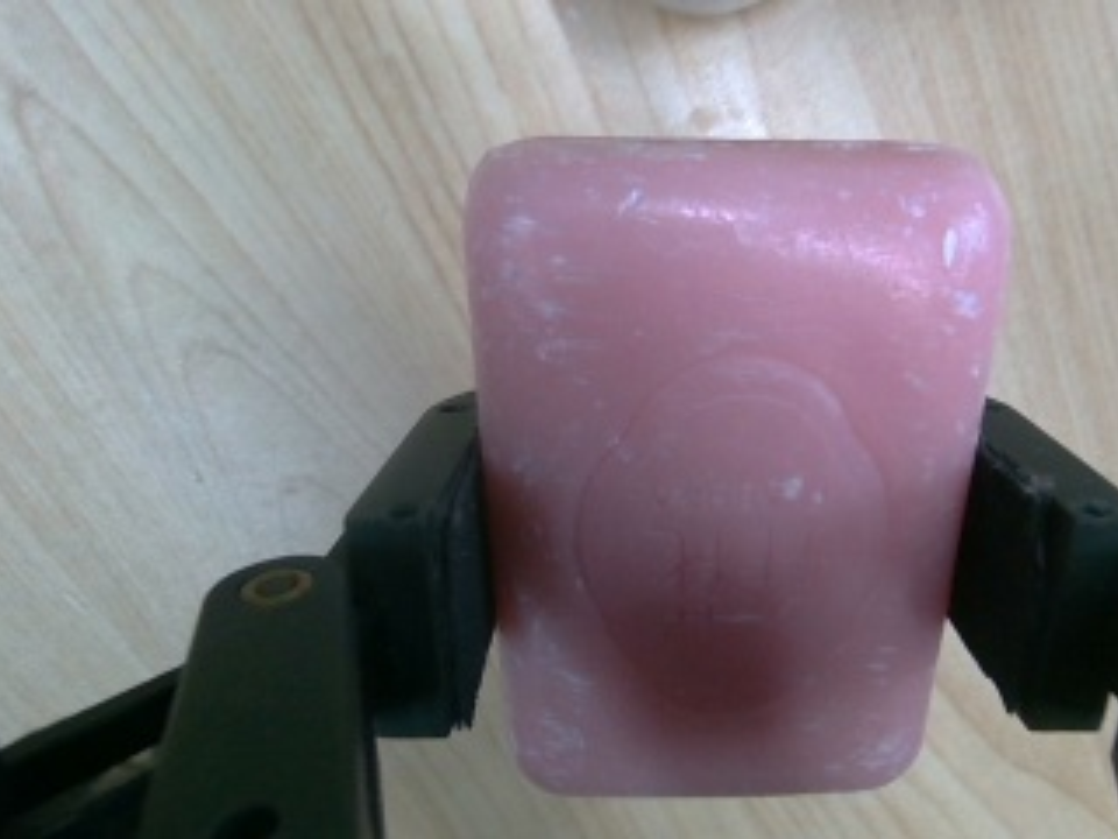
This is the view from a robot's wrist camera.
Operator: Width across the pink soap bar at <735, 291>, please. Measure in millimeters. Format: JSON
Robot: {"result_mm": 46}
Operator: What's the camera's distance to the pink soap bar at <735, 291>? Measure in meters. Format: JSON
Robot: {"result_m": 0.063}
